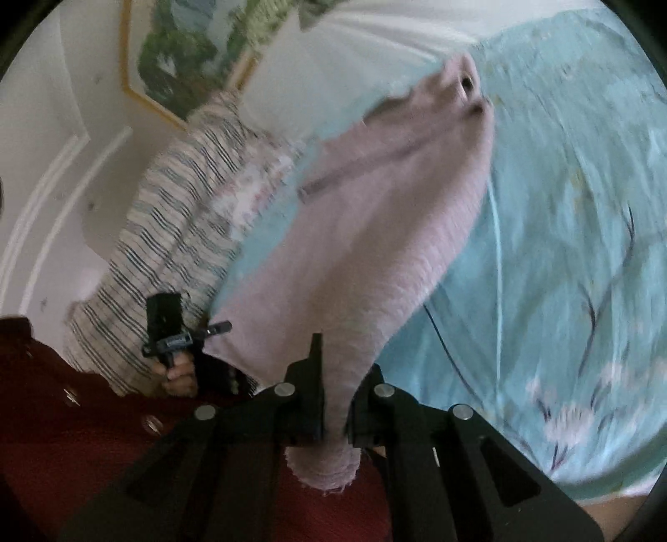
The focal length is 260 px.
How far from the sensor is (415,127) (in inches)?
12.84

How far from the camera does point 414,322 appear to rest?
0.165m

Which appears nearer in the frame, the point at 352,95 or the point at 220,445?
the point at 220,445

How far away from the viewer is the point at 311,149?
768mm

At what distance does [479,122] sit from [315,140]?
650 millimetres

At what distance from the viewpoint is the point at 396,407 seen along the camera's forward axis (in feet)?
0.248

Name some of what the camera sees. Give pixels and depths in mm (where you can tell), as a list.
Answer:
- red sleeve (63, 417)
- striped pillow (167, 234): 705 mm

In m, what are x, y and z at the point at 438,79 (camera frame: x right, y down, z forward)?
(0.186, -0.338, 0.316)

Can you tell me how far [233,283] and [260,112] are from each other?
64.2cm

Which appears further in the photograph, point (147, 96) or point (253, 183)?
point (147, 96)

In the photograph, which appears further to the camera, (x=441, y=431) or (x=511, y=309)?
(x=511, y=309)

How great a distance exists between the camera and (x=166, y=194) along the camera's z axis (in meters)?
0.717

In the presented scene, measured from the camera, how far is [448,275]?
162 millimetres

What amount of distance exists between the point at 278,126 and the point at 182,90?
2.946 feet

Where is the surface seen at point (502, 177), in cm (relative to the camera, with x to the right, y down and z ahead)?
(13.8, -7.9, 16.1)

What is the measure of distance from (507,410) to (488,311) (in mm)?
57

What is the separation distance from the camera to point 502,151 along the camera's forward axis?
17.5 cm

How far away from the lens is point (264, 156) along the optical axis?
888mm
